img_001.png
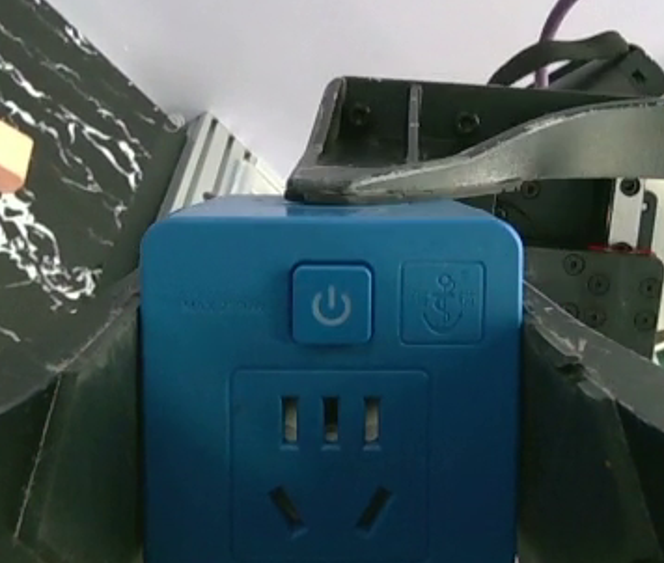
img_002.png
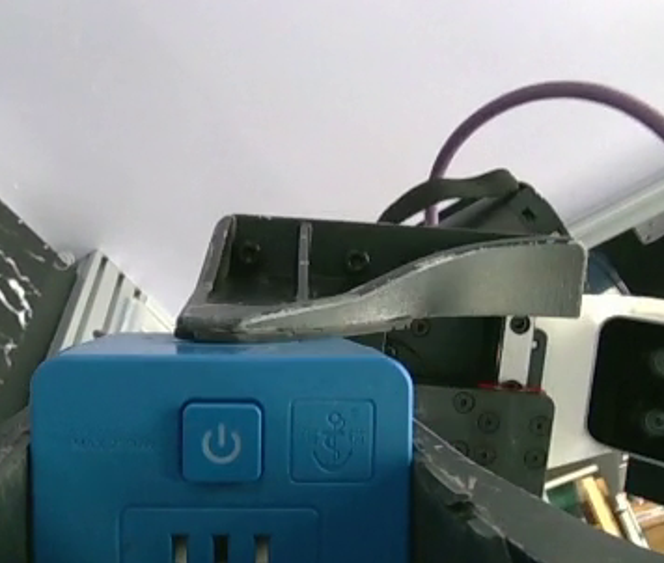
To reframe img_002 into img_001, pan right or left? left
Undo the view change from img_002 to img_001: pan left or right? right
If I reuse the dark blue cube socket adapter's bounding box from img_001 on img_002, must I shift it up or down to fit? down
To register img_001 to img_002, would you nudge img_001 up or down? down
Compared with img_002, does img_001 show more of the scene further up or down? down
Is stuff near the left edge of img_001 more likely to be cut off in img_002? yes
